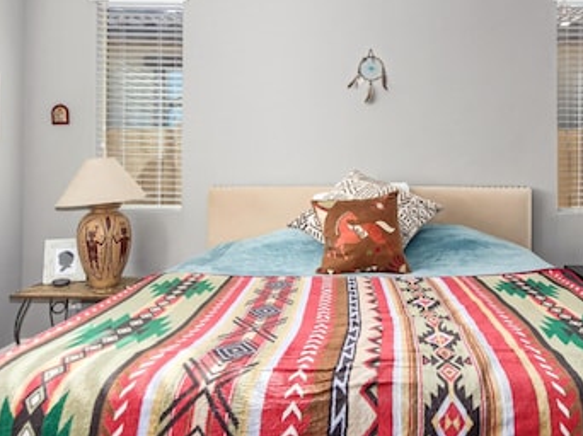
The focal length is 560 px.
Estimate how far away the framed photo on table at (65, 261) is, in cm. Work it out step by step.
Opposite edges: (50, 238), (50, 284)
Physical size ≈ 25.2 cm
Size in the image = 284 - 238 = 46 px
Depth = focal length * physical size / size in the image = 560 * 25.2 / 46 = 306.8 cm
